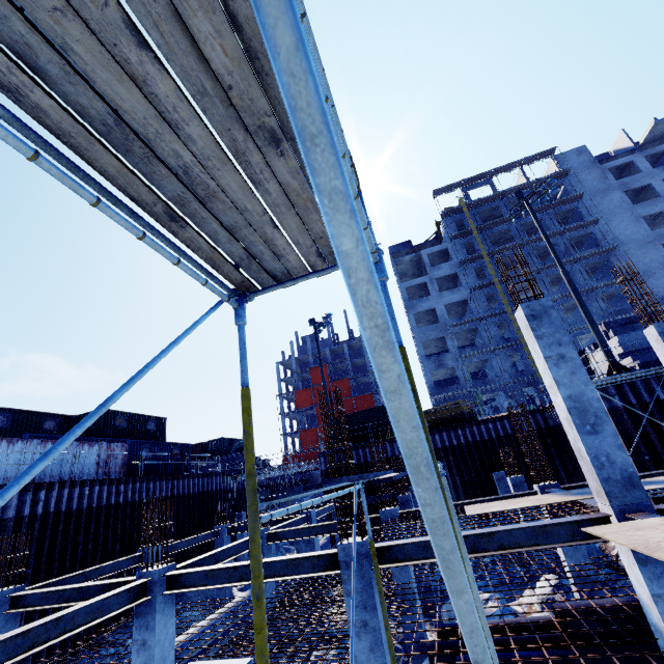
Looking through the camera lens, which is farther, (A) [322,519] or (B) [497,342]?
(B) [497,342]

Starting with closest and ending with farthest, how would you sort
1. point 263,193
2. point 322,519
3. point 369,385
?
1. point 263,193
2. point 322,519
3. point 369,385

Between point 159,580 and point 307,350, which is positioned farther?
point 307,350

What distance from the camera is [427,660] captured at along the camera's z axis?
8656 mm

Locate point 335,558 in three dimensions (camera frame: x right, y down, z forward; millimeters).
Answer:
(76, 4734, 6934)

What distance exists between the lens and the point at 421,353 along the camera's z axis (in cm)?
4106

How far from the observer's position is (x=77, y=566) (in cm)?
1477

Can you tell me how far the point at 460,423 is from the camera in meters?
24.0

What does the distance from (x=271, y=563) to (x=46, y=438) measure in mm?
16789

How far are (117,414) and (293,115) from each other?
2932 cm

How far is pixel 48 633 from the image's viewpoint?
5715 millimetres

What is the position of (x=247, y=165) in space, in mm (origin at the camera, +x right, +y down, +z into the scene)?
(-553, -1089, 2172)

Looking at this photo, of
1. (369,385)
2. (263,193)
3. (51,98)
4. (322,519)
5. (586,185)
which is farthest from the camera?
(369,385)

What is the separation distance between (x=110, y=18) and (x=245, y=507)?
39249mm

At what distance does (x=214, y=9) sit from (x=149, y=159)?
91 centimetres

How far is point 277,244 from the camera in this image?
2916 mm

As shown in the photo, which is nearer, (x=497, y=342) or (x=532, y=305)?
(x=532, y=305)

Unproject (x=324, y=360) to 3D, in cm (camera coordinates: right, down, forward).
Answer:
(-177, 648, 7544)

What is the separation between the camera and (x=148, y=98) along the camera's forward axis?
1.73m

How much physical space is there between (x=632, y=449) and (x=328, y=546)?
59.9 ft

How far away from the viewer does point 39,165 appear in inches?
69.6

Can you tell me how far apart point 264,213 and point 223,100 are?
0.85 metres

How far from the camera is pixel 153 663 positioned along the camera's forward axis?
277 inches
